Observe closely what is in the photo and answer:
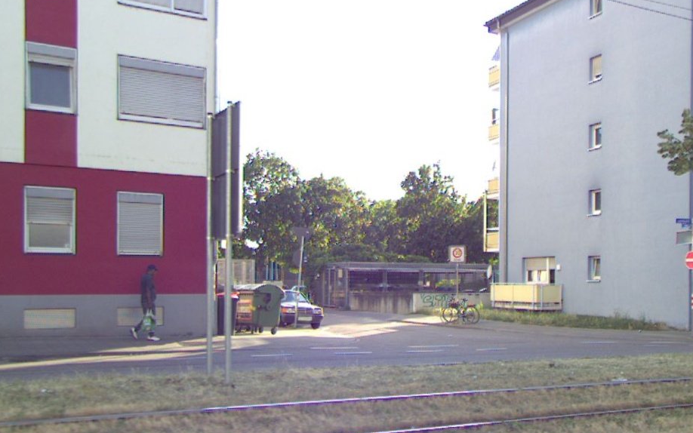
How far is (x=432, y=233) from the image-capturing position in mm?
59690

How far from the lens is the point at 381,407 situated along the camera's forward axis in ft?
23.4

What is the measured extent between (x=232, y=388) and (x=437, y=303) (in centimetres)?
2754

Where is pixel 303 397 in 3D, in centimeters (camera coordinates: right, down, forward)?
(-43, 175, 736)

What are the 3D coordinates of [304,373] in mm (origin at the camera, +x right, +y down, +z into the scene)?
(-541, 1948, 9455)

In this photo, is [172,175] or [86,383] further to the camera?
[172,175]

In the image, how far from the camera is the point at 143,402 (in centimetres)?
701

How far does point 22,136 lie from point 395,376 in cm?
1211

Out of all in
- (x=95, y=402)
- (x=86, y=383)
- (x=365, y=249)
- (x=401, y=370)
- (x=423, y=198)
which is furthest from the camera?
(x=423, y=198)

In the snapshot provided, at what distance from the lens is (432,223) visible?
60.0 meters

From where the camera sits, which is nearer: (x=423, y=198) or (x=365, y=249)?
(x=365, y=249)

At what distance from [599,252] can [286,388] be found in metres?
26.3

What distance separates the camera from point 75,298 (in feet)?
58.5

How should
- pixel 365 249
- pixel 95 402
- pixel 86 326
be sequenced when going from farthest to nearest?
pixel 365 249 → pixel 86 326 → pixel 95 402

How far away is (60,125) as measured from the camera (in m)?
17.9

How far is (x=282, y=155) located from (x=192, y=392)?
48.9 meters

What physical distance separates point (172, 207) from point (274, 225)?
35.7 metres

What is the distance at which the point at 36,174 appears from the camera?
57.6ft

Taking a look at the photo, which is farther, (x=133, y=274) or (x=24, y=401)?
(x=133, y=274)

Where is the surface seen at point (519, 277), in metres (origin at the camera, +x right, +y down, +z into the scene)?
(8.06, 2.75, 34.38)

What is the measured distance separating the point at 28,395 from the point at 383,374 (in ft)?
14.0

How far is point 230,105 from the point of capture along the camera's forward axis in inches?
369

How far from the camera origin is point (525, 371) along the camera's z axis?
10.1 m
